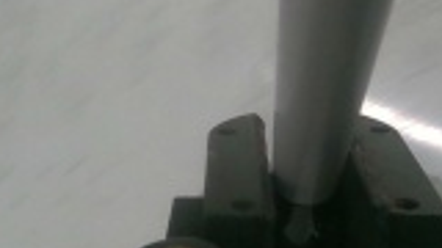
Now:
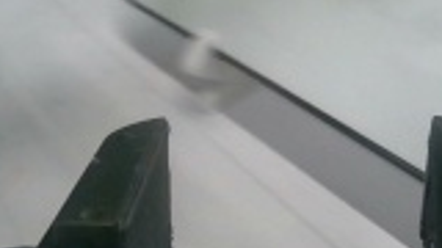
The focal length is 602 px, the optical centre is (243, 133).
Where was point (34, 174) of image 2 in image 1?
out of view
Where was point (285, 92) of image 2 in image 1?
out of view
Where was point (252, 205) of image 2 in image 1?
out of view
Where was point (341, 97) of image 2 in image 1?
out of view
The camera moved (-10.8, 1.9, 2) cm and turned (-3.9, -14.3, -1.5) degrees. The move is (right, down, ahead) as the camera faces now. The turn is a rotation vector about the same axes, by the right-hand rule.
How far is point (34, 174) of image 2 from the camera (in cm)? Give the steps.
In image 1: out of view, so can't triangulate
Estimated depth: about 28.8 cm
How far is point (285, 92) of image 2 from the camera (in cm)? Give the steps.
In image 1: out of view, so can't triangulate
Estimated depth: about 23.9 cm
